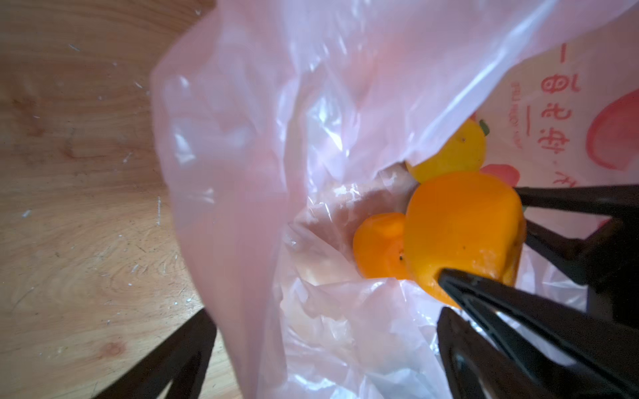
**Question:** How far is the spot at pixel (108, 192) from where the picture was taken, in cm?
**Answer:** 16.8 centimeters

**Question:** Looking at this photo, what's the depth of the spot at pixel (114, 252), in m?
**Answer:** 0.171 meters

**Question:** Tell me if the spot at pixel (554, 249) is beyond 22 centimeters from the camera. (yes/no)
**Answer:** no

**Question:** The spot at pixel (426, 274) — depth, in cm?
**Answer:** 14.2 centimeters

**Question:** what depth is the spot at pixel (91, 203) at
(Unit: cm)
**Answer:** 16.4 centimeters

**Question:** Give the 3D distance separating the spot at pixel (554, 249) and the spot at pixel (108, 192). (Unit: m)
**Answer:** 0.312 meters

